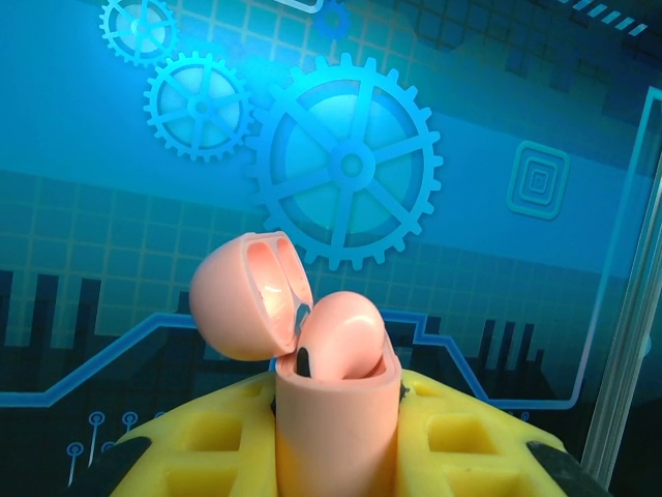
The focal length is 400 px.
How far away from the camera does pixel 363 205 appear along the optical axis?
0.568 meters

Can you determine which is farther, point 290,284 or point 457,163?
point 457,163

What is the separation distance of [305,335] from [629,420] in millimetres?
927

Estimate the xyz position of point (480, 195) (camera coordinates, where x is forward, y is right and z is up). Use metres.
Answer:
(0.628, 0.234, 0.082)

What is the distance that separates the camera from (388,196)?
578 millimetres

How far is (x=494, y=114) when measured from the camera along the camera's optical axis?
24.26 inches

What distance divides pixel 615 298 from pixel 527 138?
370mm

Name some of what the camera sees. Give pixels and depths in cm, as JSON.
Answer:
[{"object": "open case", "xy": [336, 414], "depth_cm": 6.2}]

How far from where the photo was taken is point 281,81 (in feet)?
1.662

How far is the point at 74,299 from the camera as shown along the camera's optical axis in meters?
0.462

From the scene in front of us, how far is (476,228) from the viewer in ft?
2.080

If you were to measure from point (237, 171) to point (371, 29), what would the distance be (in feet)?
0.861

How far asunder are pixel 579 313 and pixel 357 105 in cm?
55.6

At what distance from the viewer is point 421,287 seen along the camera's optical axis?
24.25 inches

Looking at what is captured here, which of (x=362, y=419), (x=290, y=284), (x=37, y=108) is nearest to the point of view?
(x=362, y=419)

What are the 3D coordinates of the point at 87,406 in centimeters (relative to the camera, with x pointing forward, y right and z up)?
(48.0, -29.3, -19.1)

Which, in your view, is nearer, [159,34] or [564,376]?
[159,34]

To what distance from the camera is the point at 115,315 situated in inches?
18.84
